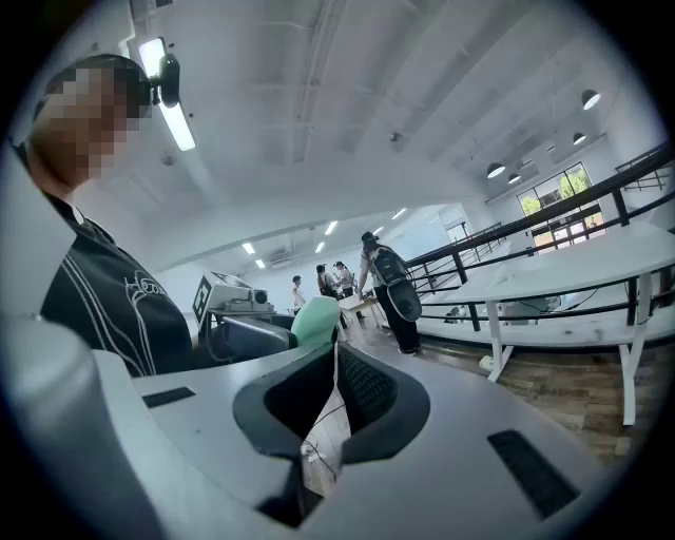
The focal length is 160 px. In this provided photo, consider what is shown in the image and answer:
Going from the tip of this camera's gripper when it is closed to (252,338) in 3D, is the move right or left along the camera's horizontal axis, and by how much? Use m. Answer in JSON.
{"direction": "left", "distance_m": 0.079}

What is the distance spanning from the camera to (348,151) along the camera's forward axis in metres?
2.771

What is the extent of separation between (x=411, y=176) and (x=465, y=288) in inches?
138.70

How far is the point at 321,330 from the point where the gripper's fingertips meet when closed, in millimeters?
41

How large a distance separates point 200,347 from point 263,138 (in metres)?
2.784

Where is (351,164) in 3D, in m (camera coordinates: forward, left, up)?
(2.808, -0.244, 2.033)

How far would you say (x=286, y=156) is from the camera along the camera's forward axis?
2.299 metres

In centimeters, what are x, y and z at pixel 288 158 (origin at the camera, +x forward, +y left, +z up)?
(235.0, 86.6, 185.9)

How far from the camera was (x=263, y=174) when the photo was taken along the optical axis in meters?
2.309

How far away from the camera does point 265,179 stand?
2.323 m

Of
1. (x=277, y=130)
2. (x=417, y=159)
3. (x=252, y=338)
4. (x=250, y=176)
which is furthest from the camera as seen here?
(x=417, y=159)

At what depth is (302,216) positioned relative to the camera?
252.0 centimetres

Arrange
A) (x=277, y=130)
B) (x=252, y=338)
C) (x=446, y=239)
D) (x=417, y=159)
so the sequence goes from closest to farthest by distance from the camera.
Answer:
1. (x=252, y=338)
2. (x=277, y=130)
3. (x=417, y=159)
4. (x=446, y=239)

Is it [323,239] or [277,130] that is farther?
[323,239]

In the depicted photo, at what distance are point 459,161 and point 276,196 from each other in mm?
5362

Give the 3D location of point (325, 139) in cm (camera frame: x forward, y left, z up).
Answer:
(238.1, 24.6, 226.6)

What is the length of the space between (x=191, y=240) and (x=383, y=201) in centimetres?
354.1

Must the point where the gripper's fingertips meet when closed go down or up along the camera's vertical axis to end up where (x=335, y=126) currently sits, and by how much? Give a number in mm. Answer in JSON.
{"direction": "up", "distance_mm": 2289}

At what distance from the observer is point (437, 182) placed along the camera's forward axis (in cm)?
359.4

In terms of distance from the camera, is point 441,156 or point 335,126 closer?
point 335,126

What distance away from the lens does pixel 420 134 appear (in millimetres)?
2701

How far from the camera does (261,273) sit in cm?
492.9

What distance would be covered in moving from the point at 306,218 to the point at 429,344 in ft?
8.160

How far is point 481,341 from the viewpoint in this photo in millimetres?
1068

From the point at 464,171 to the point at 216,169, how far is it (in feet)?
22.270

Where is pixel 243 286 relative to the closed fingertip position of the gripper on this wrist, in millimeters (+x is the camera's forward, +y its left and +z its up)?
(104, 132, 26)

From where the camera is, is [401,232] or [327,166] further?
[401,232]
